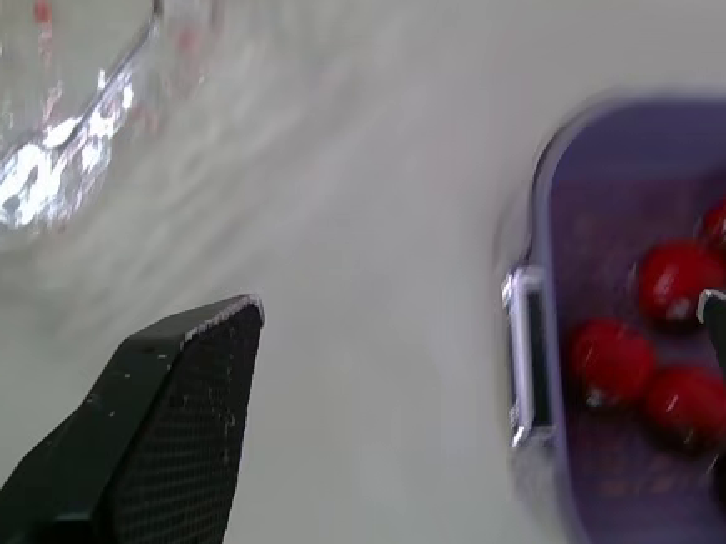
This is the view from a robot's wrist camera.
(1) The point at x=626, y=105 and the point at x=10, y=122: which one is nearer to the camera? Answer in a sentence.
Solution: Comparing the point at x=626, y=105 with the point at x=10, y=122, the nearer to the camera is the point at x=626, y=105.
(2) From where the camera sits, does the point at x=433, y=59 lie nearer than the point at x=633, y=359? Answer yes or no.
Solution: No
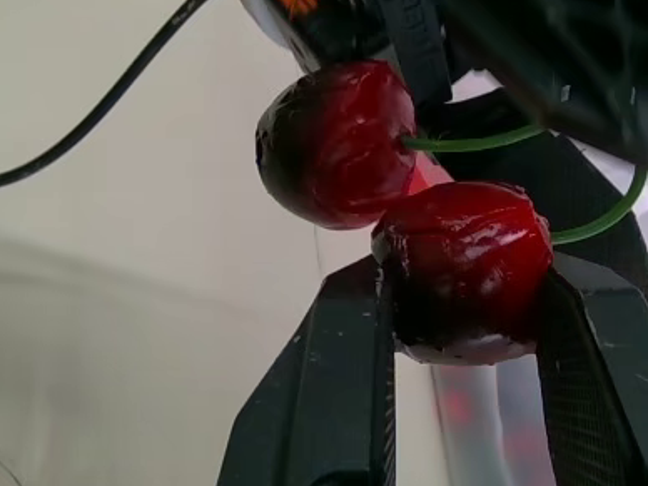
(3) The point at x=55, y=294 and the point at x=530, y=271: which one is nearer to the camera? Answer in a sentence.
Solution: Comparing the point at x=55, y=294 with the point at x=530, y=271, the nearer to the camera is the point at x=530, y=271.
